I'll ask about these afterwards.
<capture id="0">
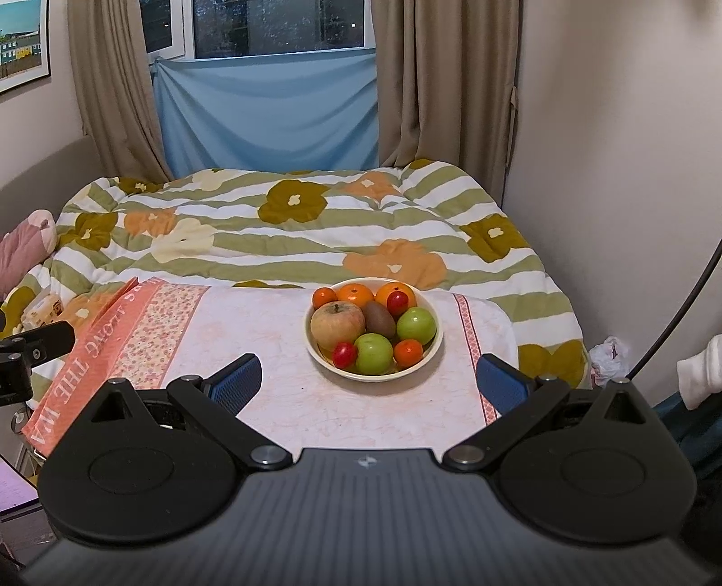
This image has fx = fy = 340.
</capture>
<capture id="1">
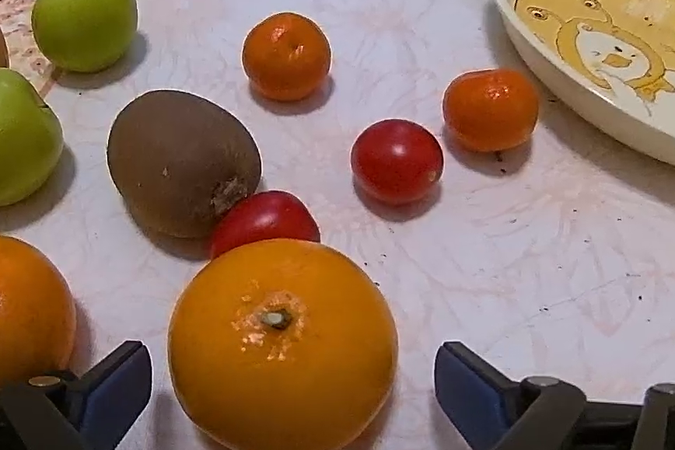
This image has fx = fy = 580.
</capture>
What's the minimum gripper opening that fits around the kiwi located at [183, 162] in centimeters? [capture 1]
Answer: Measured across, the kiwi located at [183, 162] comes to 4.9 centimetres.
